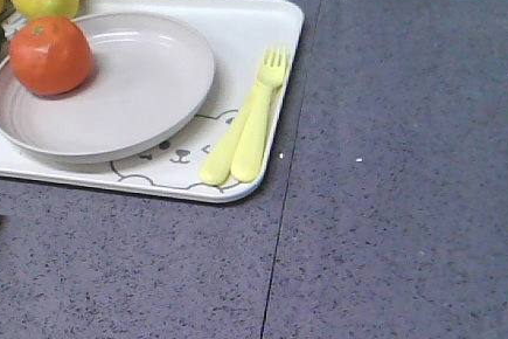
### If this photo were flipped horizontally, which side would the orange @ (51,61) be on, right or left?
right

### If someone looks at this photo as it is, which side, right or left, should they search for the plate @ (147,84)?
left

